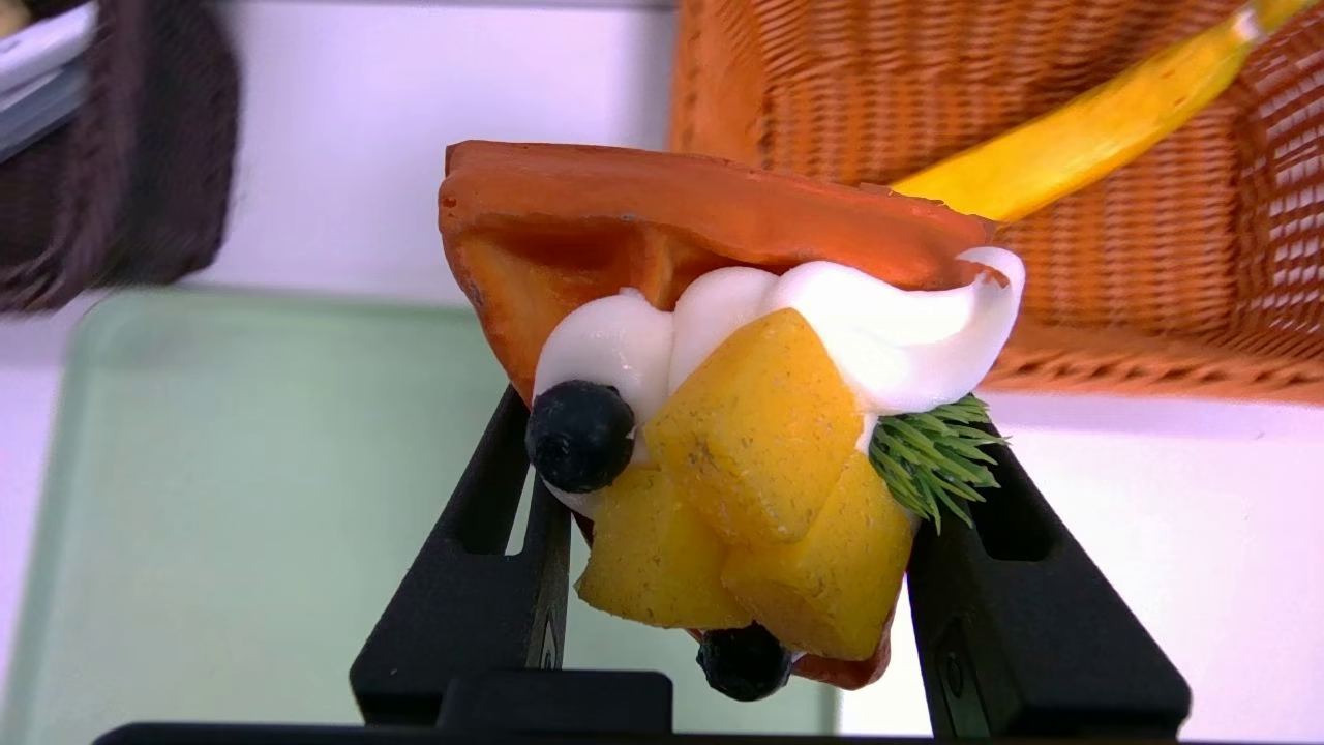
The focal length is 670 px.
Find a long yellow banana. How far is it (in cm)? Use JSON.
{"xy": [1041, 161], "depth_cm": 28.3}
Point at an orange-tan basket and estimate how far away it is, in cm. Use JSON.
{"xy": [839, 89], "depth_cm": 32.4}
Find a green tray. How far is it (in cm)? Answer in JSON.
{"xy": [273, 417], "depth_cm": 32.9}
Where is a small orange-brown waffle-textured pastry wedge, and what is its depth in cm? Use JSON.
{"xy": [576, 220], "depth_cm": 9.3}
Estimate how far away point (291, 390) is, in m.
0.33
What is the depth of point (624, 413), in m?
0.09
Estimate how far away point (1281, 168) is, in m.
0.29
